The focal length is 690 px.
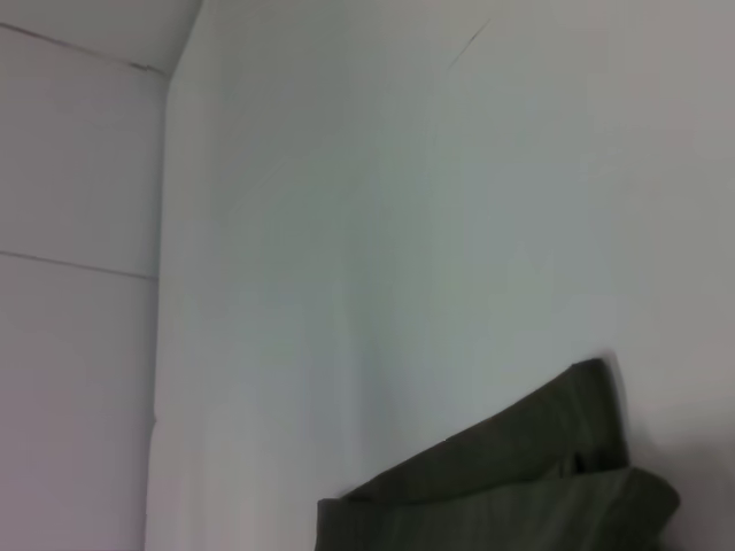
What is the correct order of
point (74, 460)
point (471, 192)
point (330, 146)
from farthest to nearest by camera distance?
point (74, 460)
point (330, 146)
point (471, 192)

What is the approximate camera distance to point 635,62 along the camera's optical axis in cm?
27.7

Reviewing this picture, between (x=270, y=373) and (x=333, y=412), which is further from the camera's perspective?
(x=270, y=373)

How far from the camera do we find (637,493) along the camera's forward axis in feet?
0.772

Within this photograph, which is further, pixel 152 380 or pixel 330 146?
pixel 152 380

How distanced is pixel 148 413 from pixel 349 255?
0.580 m

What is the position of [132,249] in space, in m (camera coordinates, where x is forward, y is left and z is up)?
(1.036, 0.358, 0.042)

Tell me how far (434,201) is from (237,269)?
350mm

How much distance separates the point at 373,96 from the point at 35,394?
0.643 metres

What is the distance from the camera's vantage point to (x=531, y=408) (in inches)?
11.67

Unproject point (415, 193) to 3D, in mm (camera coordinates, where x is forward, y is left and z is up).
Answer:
(413, -24, 50)

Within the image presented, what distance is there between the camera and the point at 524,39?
1.130 ft

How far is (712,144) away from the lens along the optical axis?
24.2cm

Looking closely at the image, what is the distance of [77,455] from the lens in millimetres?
876

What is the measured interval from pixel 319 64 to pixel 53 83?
68.1cm

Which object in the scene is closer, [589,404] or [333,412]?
[589,404]

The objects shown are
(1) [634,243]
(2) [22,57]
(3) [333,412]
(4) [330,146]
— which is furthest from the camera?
(2) [22,57]

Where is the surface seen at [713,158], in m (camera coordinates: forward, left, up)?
(0.240, -0.116, 0.041)

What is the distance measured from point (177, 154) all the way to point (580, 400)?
0.878 meters

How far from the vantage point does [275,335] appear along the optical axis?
576 mm

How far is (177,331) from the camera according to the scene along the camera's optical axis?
0.875 meters

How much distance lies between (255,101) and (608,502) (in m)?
0.592

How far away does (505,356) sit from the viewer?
317mm
